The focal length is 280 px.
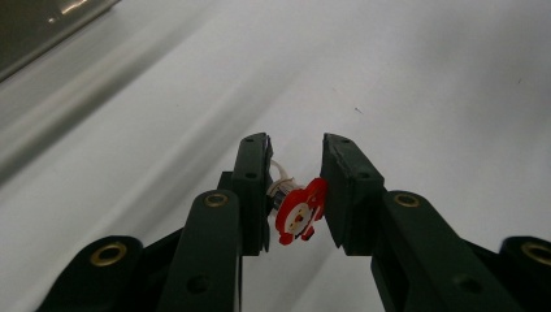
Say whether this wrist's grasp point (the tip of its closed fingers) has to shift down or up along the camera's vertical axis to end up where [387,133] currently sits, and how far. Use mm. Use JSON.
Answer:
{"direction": "up", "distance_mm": 21}

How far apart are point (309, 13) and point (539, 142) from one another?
0.540ft

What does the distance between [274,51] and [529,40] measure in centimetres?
18.5

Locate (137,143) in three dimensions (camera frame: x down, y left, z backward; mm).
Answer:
(-7, 72, -146)

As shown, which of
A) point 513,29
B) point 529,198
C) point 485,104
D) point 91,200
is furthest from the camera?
point 513,29

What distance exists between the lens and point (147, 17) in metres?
0.177

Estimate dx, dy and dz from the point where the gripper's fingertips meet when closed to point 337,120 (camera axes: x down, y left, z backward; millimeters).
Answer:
(-28, -26, -49)

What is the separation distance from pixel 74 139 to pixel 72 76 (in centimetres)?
4.0

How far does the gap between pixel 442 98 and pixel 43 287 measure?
0.230 metres

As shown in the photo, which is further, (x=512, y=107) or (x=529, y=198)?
(x=512, y=107)

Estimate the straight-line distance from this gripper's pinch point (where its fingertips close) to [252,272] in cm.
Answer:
5.2

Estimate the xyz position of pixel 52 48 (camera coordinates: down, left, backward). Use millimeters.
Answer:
(-62, 129, -162)

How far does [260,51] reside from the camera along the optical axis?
0.575 feet

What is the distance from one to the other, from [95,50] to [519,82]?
0.269 m

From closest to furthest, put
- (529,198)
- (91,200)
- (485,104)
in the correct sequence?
(91,200)
(529,198)
(485,104)

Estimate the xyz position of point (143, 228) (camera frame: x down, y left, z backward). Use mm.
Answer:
(34, 62, -132)

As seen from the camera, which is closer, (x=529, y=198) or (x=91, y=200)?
(x=91, y=200)

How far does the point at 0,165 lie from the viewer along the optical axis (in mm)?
136

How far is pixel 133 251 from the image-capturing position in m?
0.060

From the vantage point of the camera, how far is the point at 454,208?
14.9 centimetres

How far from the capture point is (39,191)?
0.133 m

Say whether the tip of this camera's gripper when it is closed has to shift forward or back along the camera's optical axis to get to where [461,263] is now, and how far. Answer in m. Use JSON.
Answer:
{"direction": "back", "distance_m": 0.064}

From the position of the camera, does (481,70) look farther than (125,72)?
Yes

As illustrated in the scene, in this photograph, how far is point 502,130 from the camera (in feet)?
0.560

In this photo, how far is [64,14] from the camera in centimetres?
15.8

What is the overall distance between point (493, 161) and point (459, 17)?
11.2 centimetres

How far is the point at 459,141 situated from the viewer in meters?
0.165
